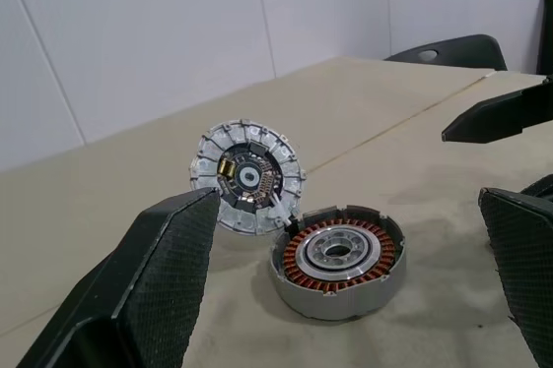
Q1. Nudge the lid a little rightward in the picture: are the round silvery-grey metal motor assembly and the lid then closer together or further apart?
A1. Closer together

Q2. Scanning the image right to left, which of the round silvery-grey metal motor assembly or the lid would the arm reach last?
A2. The lid

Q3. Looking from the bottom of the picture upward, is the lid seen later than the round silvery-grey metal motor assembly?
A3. Yes

